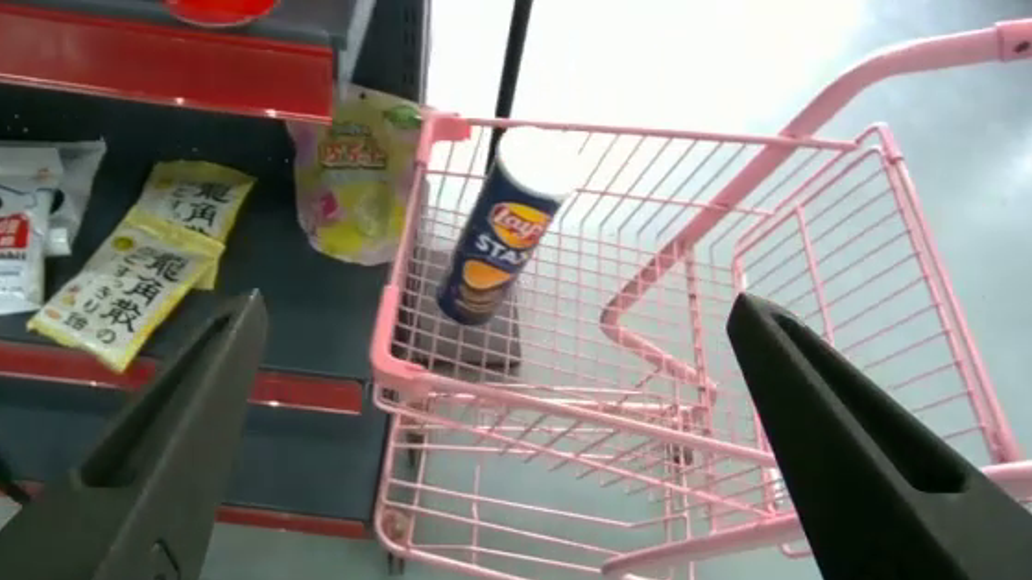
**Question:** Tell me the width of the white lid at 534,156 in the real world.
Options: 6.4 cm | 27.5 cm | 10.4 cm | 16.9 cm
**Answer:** 6.4 cm

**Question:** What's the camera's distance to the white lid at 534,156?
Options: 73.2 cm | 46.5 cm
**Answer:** 46.5 cm

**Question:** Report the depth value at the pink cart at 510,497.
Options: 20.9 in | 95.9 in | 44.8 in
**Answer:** 44.8 in

